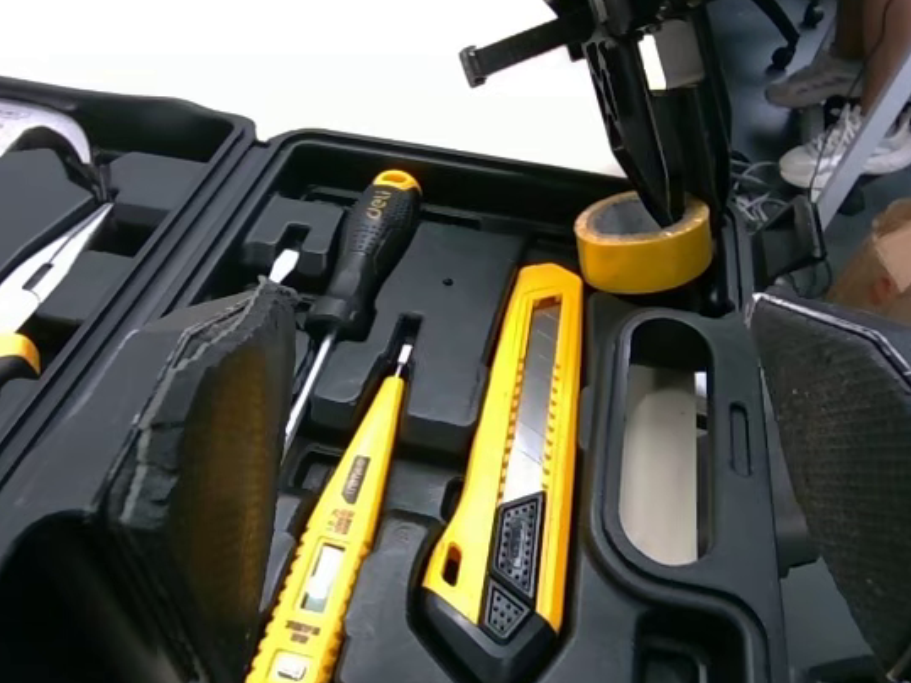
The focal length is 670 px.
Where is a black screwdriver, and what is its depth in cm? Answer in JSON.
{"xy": [382, 222], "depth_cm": 23.9}
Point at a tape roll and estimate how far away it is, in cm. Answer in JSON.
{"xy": [629, 256], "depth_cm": 22.3}
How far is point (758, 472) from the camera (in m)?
0.181
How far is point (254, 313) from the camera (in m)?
0.082
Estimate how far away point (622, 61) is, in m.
0.217
